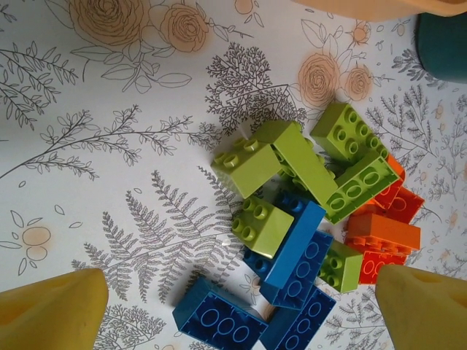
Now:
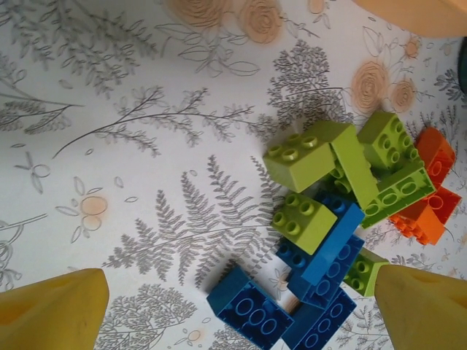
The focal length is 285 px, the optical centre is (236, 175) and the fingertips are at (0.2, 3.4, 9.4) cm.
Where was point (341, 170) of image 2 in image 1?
[292, 169]
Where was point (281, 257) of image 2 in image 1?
[246, 262]
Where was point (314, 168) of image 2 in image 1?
[258, 172]
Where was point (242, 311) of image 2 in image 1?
[209, 322]
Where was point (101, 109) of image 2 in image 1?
[27, 141]
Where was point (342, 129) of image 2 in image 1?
[283, 128]
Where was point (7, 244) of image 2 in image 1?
out of view
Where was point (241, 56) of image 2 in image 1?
[169, 68]
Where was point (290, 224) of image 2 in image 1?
[245, 230]
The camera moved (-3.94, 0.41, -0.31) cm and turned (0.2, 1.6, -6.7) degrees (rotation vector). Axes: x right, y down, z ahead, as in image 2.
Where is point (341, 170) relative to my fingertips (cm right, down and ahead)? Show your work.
In image 1: (292, 169)
Lens distortion: small
Corrected for the turn = (292, 169) rotated by (-0.2, -1.6, 6.7) degrees = (284, 176)
Parallax in x = 284 - 341 = -57 px
Pixels from centre = 284 - 236 = 48 px
Depth = (focal length * move right - pixels from centre * move ahead) / parallax = (285 * (-3.94) - 48 * (-0.31)) / (-57) = (-1122.9 - (-14.88)) / (-57) = -1108.02 / (-57) = 19.4 cm
Right of the camera = (x - centre x) * depth / focal length = (341 - 236) * 19.4 / 285 = 7.1 cm
Down from the camera = (y - centre y) * depth / focal length = (170 - 175) * 19.4 / 285 = -0.3 cm
Offset = (right, down, depth) - fingertips = (7.1, -0.3, 19.4) - (0.2, 3.4, 9.4) = (6.9, -3.7, 10.0) cm
Between the fingers? no
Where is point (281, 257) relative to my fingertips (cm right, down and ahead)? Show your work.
In image 1: (246, 262)
Lens distortion: small
Corrected for the turn = (246, 262) rotated by (-0.2, -1.6, 6.7) degrees = (228, 263)
Parallax in x = 228 - 281 = -53 px
Pixels from centre = 228 - 236 = -8 px
Depth = (focal length * move right - pixels from centre * move ahead) / parallax = (285 * (-3.94) - (-8) * (-0.31)) / (-53) = (-1122.9 - 2.48) / (-53) = -1125.38 / (-53) = 21.2 cm
Right of the camera = (x - centre x) * depth / focal length = (281 - 236) * 21.2 / 285 = 3.3 cm
Down from the camera = (y - centre y) * depth / focal length = (257 - 175) * 21.2 / 285 = 6.1 cm
Offset = (right, down, depth) - fingertips = (3.3, 6.1, 21.2) - (0.2, 3.4, 9.4) = (3.1, 2.7, 11.8) cm
Between the fingers? no
